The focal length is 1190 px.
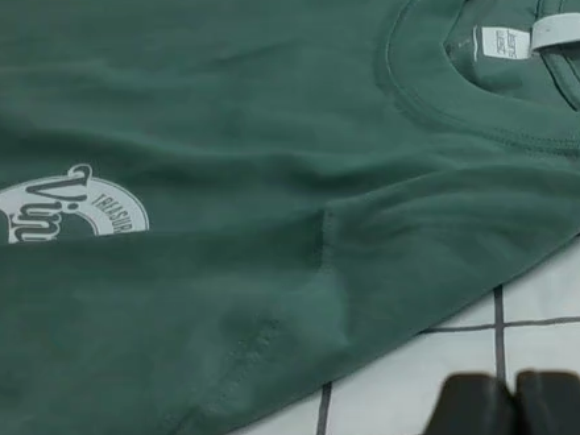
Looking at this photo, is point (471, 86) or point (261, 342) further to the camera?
point (471, 86)

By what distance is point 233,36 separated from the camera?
0.53m

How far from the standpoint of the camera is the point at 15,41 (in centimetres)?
54.6

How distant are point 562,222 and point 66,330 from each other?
0.15m

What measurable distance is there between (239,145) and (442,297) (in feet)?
0.41

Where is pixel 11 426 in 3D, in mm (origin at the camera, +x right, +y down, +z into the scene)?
(-76, 57, 351)

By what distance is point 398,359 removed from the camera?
1.133 feet

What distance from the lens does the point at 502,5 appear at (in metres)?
0.51

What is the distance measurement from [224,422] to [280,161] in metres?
0.12

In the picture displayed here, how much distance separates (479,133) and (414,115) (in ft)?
0.09

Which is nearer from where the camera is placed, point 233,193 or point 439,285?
point 439,285

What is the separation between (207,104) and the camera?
478 millimetres

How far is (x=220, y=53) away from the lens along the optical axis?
515 millimetres

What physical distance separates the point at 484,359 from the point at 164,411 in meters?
0.09

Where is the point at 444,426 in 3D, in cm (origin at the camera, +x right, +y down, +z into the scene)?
(1.3, 1.8, 10.2)

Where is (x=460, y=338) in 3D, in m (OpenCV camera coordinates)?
(0.049, 0.035, 0.346)

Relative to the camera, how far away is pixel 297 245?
1.276ft

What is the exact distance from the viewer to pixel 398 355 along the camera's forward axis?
34.7 cm

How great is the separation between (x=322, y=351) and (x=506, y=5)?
8.77 inches

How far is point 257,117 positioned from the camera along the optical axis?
46.4 cm
